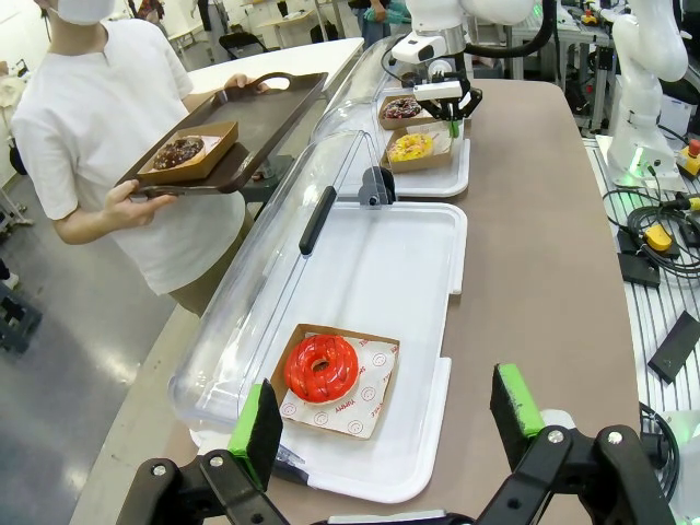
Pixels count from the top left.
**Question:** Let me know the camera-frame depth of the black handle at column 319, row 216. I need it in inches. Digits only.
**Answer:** 15.8

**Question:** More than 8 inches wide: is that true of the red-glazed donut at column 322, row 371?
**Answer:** No.

